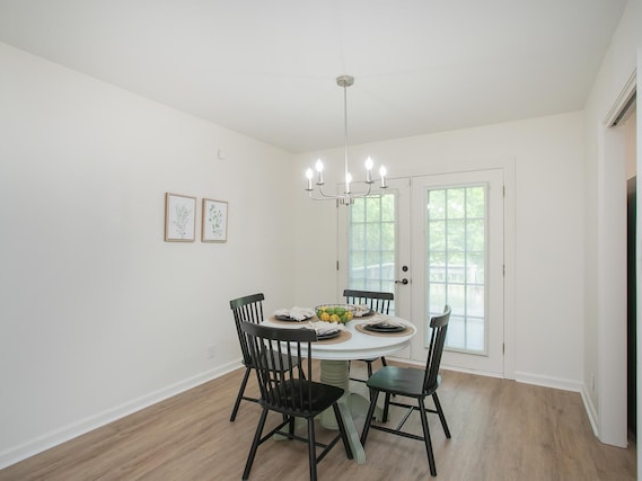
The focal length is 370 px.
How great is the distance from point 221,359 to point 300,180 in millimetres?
2427

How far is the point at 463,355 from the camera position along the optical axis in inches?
149

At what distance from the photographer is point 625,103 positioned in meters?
1.98

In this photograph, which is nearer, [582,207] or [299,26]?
[299,26]

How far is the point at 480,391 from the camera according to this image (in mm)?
3276

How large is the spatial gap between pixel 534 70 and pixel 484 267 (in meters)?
1.87

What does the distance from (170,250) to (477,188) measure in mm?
3040

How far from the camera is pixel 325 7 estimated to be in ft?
6.18

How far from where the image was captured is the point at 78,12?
6.44 feet

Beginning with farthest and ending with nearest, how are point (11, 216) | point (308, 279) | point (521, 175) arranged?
point (308, 279) > point (521, 175) > point (11, 216)

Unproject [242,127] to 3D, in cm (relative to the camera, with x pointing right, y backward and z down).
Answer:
(-82, -383, -118)

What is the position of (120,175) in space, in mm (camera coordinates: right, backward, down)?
(-1555, -2865, -508)

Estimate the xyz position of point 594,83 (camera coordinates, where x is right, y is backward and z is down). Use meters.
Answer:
(2.05, -2.71, -1.18)

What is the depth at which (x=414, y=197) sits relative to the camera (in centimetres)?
406

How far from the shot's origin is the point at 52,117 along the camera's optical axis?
2.47 metres

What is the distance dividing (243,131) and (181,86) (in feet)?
3.70

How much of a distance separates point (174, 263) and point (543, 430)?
3.20 metres

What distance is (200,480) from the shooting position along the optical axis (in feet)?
6.81

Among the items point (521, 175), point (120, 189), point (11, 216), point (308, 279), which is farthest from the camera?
point (308, 279)

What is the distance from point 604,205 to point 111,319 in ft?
11.8

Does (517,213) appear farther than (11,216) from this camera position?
Yes

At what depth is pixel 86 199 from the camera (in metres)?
2.64

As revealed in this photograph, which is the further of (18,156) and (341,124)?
(341,124)
